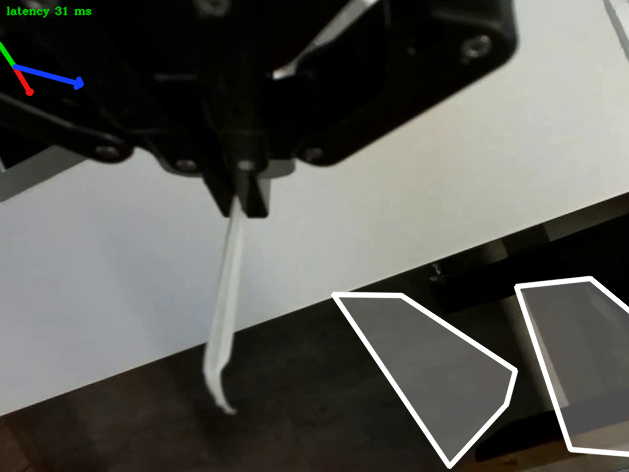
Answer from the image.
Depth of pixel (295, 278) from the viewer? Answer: 332 mm.
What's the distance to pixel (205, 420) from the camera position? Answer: 1393 mm.
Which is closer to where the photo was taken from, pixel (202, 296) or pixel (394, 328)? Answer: Pixel (202, 296).
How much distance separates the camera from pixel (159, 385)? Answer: 1395 mm.
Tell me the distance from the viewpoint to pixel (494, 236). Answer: 300 mm.
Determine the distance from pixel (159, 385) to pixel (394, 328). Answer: 696 mm.
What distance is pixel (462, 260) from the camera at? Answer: 1136 mm.
